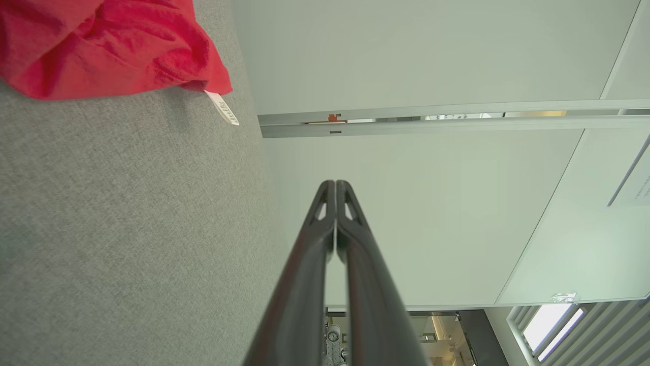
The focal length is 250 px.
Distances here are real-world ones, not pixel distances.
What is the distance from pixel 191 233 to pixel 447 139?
2.407 ft

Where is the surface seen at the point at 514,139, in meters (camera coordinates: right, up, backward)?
(0.571, 0.106, -0.732)

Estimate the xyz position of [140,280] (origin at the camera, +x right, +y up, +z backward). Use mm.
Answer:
(-132, -76, -172)

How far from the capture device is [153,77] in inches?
6.16

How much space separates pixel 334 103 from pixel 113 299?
0.642 meters

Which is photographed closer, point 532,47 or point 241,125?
point 241,125

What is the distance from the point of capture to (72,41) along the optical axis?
0.352 feet

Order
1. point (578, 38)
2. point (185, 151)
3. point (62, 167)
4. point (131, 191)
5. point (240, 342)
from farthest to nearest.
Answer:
point (578, 38)
point (240, 342)
point (185, 151)
point (131, 191)
point (62, 167)

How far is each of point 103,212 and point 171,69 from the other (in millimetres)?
100

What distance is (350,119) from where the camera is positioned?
2.393 ft

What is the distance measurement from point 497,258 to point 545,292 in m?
0.427

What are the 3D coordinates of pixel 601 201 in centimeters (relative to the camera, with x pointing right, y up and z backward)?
(99.2, -9.7, -83.8)

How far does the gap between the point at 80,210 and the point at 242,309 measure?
24.8cm

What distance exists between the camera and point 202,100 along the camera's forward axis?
0.813ft

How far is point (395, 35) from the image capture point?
60.5 cm

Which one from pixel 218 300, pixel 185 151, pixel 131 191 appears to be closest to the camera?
pixel 131 191

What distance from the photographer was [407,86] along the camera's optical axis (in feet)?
2.196

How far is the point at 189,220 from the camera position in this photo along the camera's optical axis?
224 millimetres

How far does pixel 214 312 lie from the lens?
0.849ft

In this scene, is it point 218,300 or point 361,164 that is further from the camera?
point 361,164

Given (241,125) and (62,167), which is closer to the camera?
(62,167)

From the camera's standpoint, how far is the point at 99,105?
145 millimetres

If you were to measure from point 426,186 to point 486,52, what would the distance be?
0.421 m
